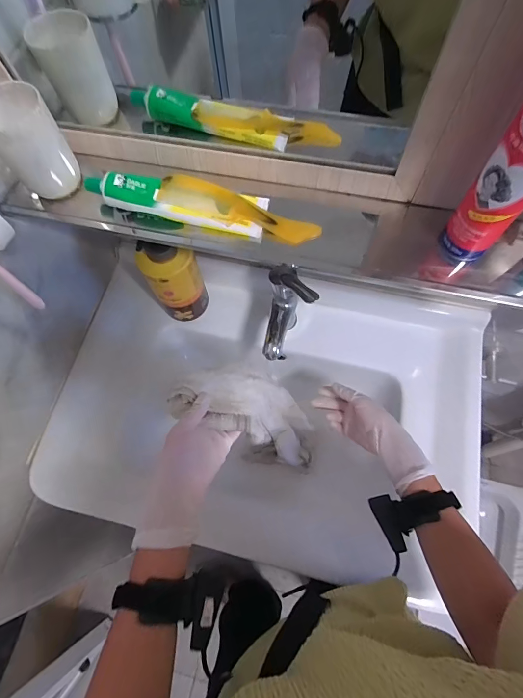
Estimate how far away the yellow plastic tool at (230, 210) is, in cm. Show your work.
Edge pixels: (162, 183), (319, 237)
Real size across the line of sight: about 18.8 cm
Size in the image = sqrt((319 - 162)^2 + (237 - 183)^2) = 166 px
Focal length: about 350 px
Depth = focal length * real size / size in the image = 350 * 18.8 / 166 = 39.6 cm
